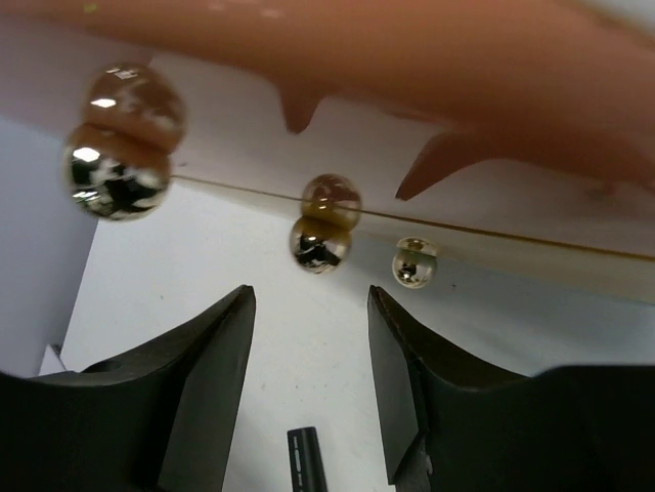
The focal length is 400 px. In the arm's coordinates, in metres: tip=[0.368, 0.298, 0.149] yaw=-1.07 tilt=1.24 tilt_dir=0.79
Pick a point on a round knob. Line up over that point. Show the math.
Round knob: at (320, 246)
Spot straight below the gripper: (453, 320)
Error right in the picture ≈ 0.013 m, after correcting for the viewing angle (in raw pixels, the point is left of the landing spot)
Error up in the picture ≈ 0.016 m
Picture right, in the arm's axes = (cos(yaw), sin(yaw)) = (cos(-1.07), sin(-1.07)) = (0.480, -0.877)
Picture up, in the arm's axes = (-sin(yaw), cos(yaw)) = (0.877, 0.480)
Move = error right * picture right + error up * picture up = 0.013 * (0.480, -0.877) + 0.016 * (0.877, 0.480) = (0.020, -0.004) m
Goal = tip + move = (0.368, 0.298) + (0.020, -0.004) = (0.388, 0.294) m
Distance to move = sqrt(0.020^2 + (-0.004)^2) = 0.02040 m
Already lined up (within 0.02 m)? 0.02040 >= 0.02, so no
